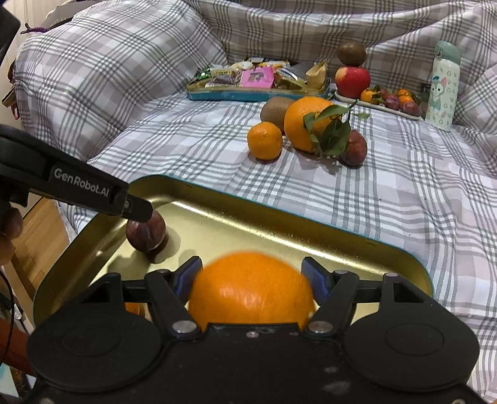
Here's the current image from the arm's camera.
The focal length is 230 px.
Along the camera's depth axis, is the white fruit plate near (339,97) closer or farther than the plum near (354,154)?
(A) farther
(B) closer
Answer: A
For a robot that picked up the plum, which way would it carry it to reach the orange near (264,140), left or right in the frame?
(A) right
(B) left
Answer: B
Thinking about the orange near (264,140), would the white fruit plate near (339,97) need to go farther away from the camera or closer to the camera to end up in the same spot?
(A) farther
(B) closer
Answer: B
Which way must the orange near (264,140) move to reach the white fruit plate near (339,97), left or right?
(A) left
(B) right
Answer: B
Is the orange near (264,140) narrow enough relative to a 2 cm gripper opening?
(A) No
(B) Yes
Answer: A
